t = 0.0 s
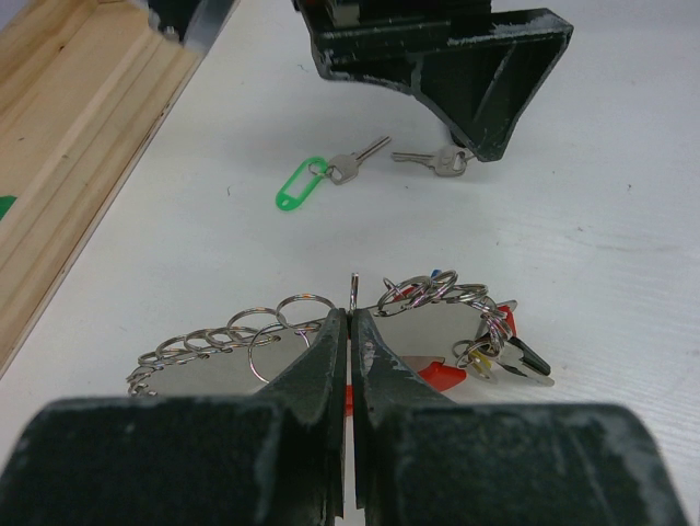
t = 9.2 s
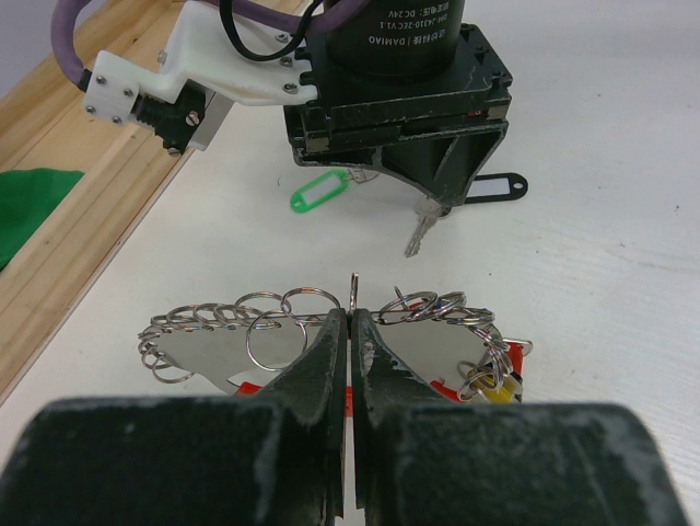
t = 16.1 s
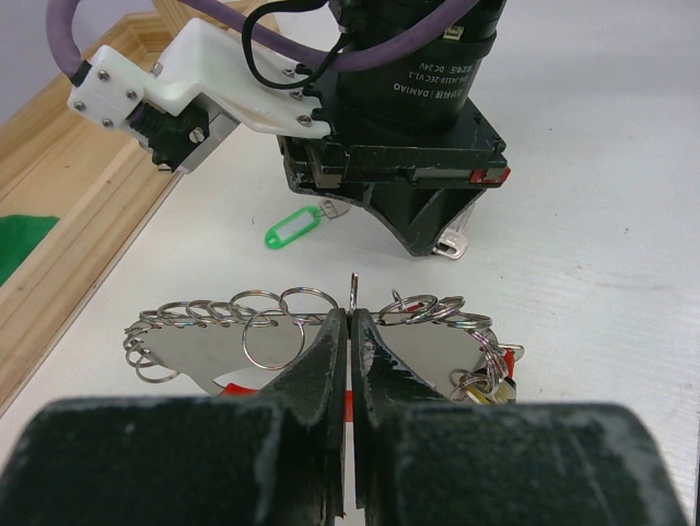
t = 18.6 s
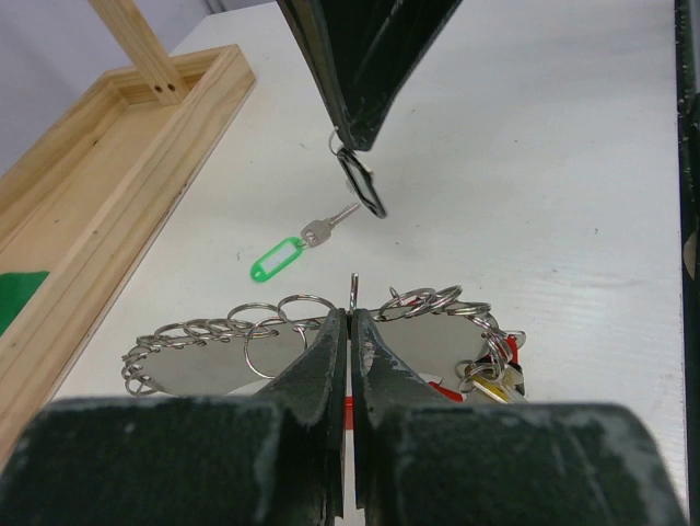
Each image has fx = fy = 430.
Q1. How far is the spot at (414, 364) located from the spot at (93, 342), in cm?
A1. About 30.2 centimetres

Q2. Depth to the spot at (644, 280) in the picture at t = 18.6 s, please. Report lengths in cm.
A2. About 23.9 centimetres

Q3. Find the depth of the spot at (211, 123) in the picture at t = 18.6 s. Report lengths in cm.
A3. About 46.8 centimetres

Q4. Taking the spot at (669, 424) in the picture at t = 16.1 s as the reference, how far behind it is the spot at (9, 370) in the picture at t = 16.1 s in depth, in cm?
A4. About 10.1 centimetres

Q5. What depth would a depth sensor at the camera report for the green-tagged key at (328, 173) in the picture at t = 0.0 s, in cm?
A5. About 30.4 centimetres

